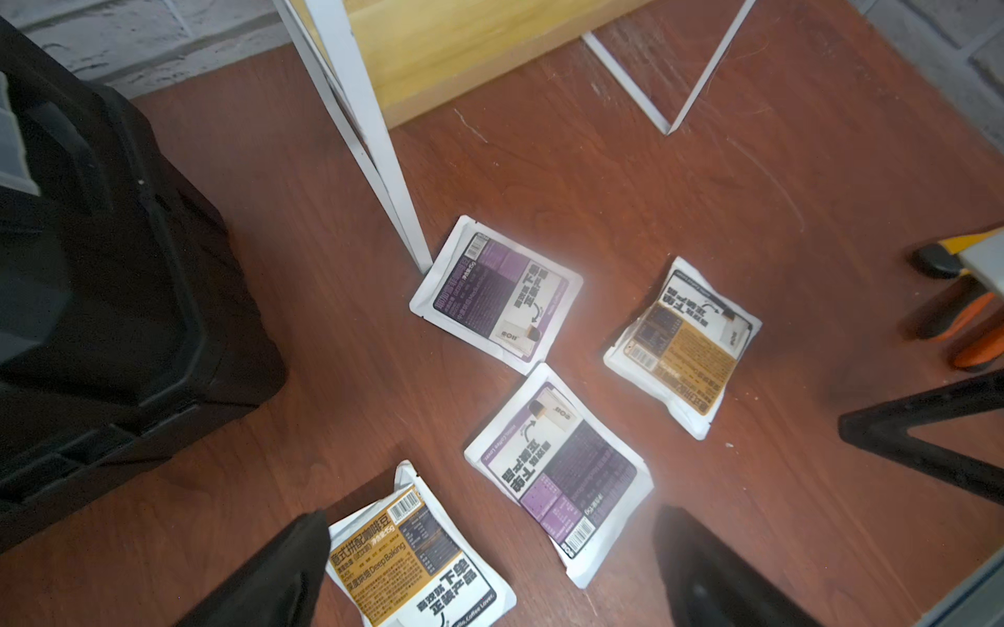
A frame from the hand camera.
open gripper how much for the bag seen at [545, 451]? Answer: 8.4 cm
